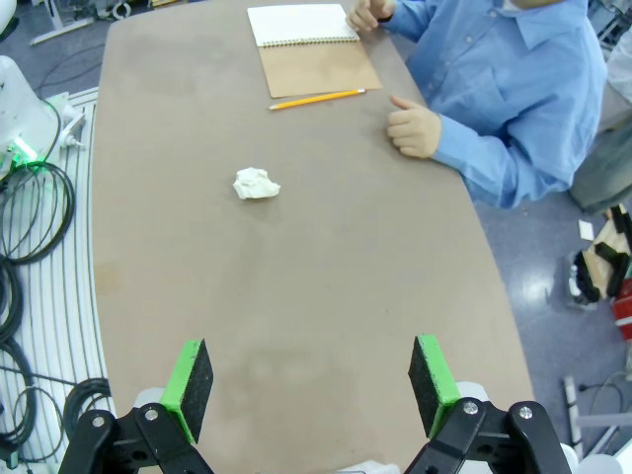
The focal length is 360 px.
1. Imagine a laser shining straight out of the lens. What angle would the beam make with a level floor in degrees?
68 degrees.
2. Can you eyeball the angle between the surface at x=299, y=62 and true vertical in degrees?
90 degrees.
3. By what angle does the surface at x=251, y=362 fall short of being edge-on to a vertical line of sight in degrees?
90 degrees.
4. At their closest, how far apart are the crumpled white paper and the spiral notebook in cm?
15 cm.
